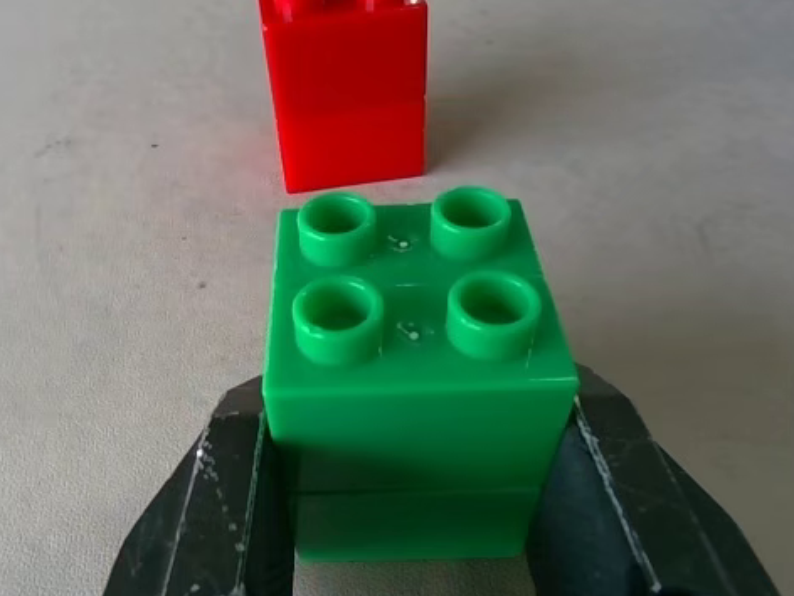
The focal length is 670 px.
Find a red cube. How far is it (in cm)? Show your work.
Pixel: (345, 17)
Opposite edges: (267, 70), (426, 49)
Span in pixels = sqrt((426 - 267)**2 + (70 - 49)**2) = 160 px
Physical span ~ 3.1 cm
Depth = focal length * physical span / span in pixels = 670 * 3.1 / 160 = 13.0 cm
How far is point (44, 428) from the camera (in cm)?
11.2
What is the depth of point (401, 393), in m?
0.070
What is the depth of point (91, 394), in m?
0.115
